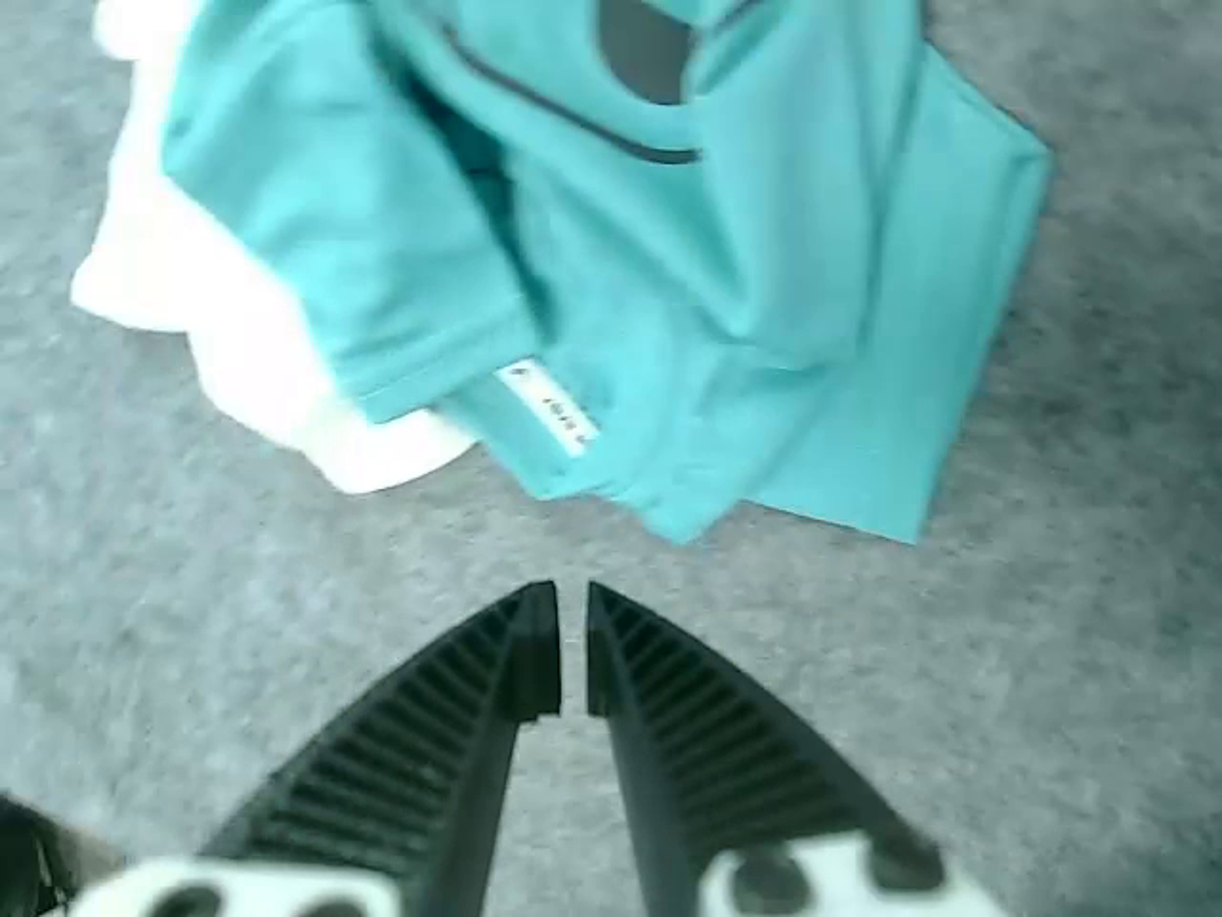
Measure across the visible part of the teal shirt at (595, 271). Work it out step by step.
Physical size: about 27.6 cm
Opposite edges: (79, 271), (1016, 271)
Apparent size = 1016 - 79 = 937 px
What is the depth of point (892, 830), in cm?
8.2
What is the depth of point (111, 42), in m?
0.229
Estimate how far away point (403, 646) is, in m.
0.278
